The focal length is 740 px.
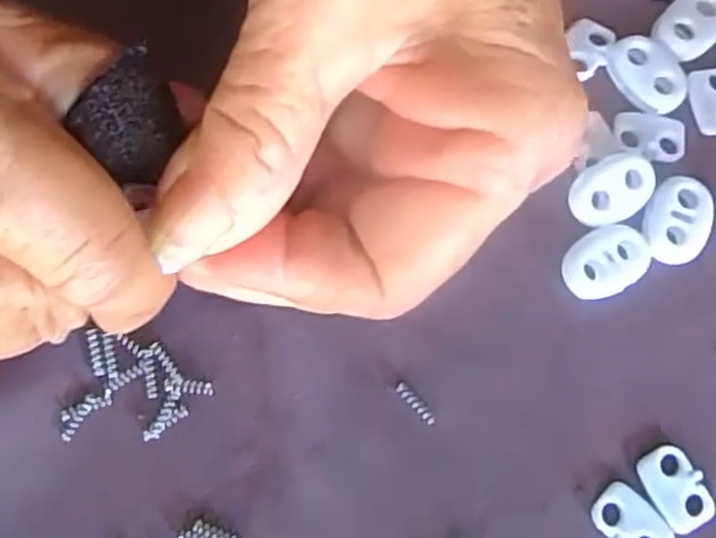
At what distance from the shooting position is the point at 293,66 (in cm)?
12.3

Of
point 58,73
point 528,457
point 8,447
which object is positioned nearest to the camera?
point 58,73

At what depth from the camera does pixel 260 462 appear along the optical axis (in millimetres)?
171

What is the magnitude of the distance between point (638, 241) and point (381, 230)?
0.272 feet

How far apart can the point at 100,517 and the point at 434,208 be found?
104mm

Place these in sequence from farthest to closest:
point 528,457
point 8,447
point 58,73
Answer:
point 528,457 → point 8,447 → point 58,73

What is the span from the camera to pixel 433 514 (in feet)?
0.575

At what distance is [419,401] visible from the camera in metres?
0.180

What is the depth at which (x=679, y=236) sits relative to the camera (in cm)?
19.0

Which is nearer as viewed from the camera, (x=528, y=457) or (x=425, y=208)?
(x=425, y=208)

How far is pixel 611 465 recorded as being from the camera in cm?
18.4

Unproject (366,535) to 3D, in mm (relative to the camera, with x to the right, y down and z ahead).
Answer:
(1, 60, 170)

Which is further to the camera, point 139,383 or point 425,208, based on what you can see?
point 139,383

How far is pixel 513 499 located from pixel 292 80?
0.112 m

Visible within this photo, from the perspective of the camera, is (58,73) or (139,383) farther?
(139,383)

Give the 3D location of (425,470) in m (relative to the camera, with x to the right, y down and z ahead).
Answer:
(0.015, 0.047, 0.177)

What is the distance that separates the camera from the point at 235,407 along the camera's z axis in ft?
0.568

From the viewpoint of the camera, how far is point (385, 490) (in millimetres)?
174

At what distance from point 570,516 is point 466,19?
0.382ft

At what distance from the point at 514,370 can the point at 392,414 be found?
32mm

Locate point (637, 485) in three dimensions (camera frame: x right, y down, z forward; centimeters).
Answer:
(6.4, 5.0, 18.2)

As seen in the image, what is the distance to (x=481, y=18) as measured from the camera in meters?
0.128
